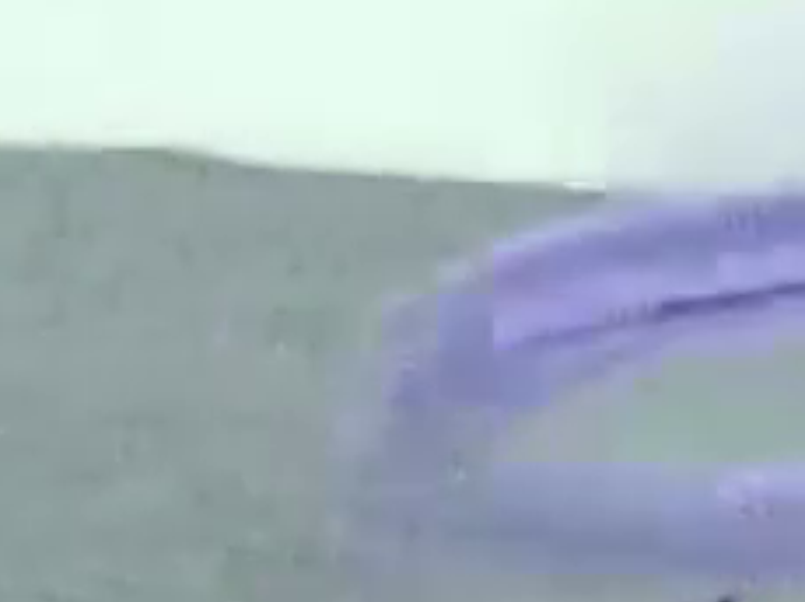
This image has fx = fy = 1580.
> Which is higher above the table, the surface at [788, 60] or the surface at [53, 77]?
the surface at [788, 60]
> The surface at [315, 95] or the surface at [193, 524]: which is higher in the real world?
the surface at [315, 95]
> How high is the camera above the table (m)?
about 0.317 metres
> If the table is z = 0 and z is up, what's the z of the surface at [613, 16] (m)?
about 0.062 metres
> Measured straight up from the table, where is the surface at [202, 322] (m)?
about 0.000 metres
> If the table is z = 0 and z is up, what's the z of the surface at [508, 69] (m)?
about 0.041 metres
